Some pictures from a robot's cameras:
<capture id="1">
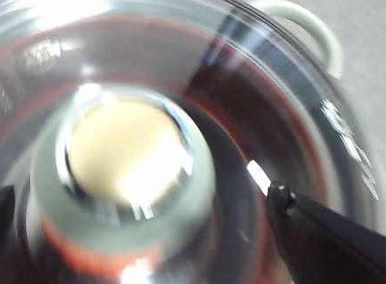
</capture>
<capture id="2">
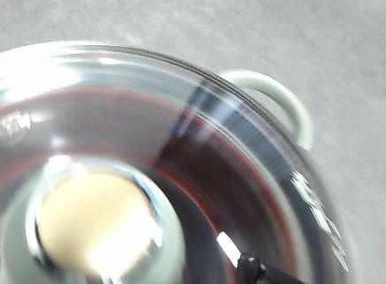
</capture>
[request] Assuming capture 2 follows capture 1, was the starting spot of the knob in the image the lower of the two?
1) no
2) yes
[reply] 1
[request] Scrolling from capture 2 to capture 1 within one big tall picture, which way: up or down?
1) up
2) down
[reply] 2
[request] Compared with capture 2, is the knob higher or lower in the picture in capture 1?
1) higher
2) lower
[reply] 1
